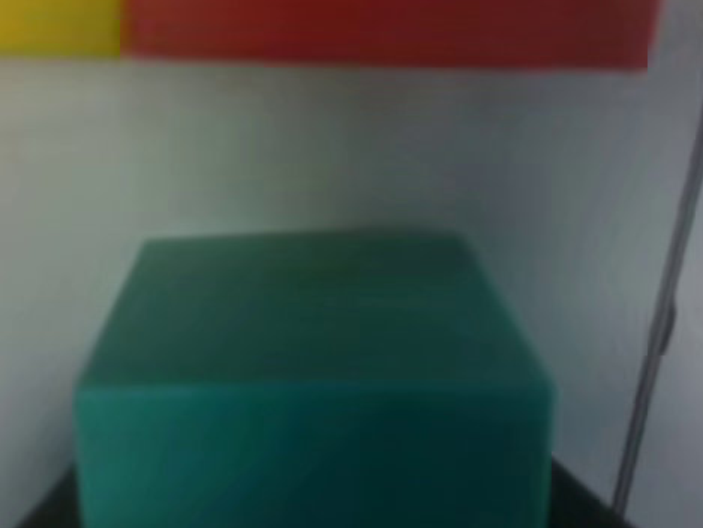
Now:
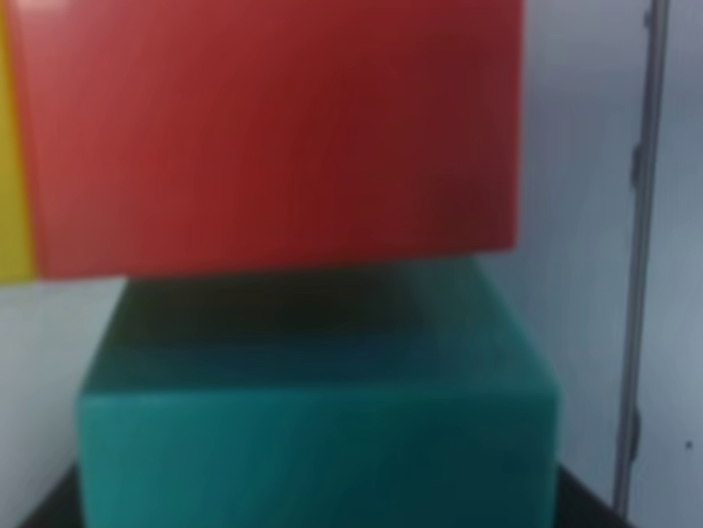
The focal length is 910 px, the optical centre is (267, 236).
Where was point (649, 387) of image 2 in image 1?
[683, 255]
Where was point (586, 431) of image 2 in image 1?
[615, 294]
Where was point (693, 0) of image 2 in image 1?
out of view
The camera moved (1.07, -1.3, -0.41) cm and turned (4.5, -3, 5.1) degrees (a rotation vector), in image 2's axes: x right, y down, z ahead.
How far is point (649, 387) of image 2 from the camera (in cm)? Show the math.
Same point in image 1: (683, 255)
Lens distortion: small
Without the rotation = (683, 255) rotated by (-4.5, 3, -5.1) degrees = (747, 288)
Disparity in y = 288 − 387 = -99 px
Pixels from centre = 288 − 236 = 52 px
Depth = (focal length × move down − pixels from centre × move ahead) / disparity = (910 × (-1.3) − 52 × (-0.41)) / (-99) = (-1183 − (-21.32)) / (-99) = -1161.68 / (-99) = 11.7 cm
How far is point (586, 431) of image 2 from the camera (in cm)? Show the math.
Same point in image 1: (615, 294)
Lens distortion: small
Without the rotation = (615, 294) rotated by (-4.5, 3, -5.1) degrees = (681, 334)
Disparity in y = 334 − 431 = -97 px
Pixels from centre = 334 − 236 = 98 px
Depth = (focal length × move down − pixels from centre × move ahead) / disparity = (910 × (-1.3) − 98 × (-0.41)) / (-97) = (-1183 − (-40.18)) / (-97) = -1142.82 / (-97) = 11.8 cm
